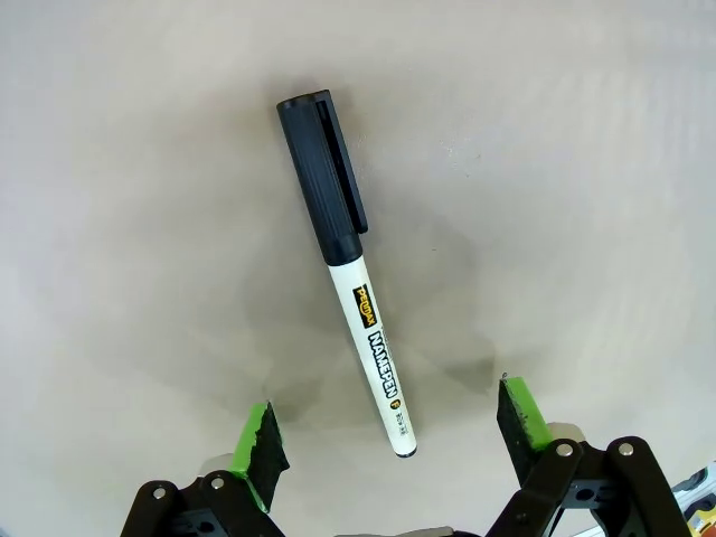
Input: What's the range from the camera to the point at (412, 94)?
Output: 0.113 metres
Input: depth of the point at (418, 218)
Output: 0.127 metres
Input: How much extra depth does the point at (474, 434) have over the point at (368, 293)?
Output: 0.035 metres
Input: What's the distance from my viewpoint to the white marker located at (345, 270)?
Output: 0.123 metres
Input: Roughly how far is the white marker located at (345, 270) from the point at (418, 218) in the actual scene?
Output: 0.029 metres
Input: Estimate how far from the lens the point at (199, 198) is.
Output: 0.122 metres
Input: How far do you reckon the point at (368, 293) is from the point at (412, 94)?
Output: 0.063 metres
